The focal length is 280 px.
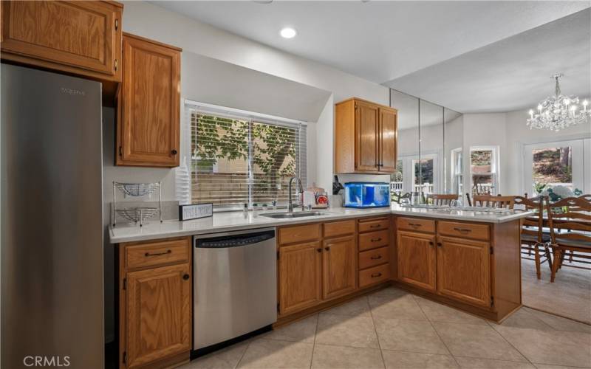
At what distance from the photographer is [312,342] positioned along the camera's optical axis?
6.79 ft

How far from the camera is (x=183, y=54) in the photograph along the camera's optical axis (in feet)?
7.88

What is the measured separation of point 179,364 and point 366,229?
6.29ft

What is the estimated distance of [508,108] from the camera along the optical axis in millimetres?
5320

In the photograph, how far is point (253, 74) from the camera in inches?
110

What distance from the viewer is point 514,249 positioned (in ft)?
8.41

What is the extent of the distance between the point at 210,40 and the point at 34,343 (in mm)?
2391

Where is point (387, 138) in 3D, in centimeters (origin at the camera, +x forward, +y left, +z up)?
(364, -118, 59)

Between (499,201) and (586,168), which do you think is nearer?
(499,201)

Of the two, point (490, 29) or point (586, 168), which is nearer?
point (490, 29)

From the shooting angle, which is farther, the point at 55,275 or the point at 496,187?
the point at 496,187

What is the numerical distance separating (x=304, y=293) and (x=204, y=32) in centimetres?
242

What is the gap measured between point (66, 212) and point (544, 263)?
17.8 feet

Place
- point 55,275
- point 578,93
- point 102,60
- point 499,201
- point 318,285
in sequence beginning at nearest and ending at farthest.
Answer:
point 55,275 < point 102,60 < point 318,285 < point 499,201 < point 578,93

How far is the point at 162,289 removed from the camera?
67.2 inches

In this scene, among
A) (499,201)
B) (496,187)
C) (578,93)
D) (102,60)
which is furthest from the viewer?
(496,187)

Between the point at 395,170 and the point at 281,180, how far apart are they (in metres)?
1.51

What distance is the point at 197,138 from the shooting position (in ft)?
9.04

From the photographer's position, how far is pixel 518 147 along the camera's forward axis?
551cm

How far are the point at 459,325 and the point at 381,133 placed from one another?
7.23ft

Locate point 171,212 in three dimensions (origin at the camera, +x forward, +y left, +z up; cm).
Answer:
(236, 103, -23)

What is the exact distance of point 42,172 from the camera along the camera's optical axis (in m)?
1.36

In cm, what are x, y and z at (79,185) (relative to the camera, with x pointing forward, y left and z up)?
(145, 111, -1)
